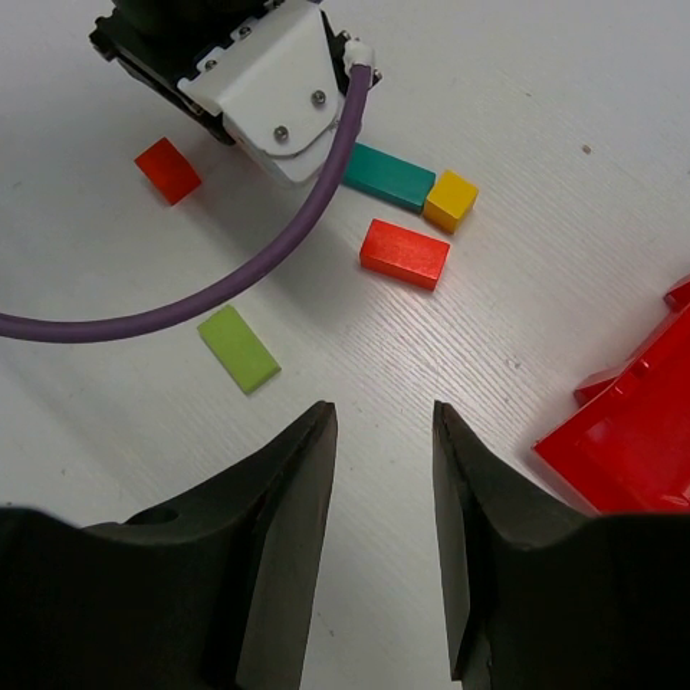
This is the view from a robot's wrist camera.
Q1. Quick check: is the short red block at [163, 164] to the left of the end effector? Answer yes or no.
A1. yes

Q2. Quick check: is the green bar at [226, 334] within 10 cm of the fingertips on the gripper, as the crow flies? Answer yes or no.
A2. no

